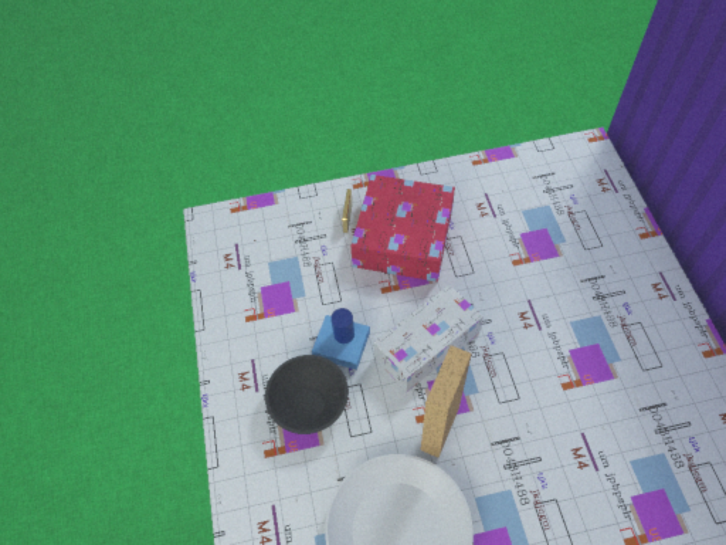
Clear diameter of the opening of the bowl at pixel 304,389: 3.7 inches
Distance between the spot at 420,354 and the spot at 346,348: 4.0 inches
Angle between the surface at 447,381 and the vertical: 90°
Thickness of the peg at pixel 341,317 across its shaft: 1.1 inches
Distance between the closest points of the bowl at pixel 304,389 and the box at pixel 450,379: 3.9 inches
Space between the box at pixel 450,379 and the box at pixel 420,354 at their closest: 1.5 inches
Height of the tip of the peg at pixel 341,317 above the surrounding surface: 1.8 inches
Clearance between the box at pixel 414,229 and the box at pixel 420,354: 1.3 inches
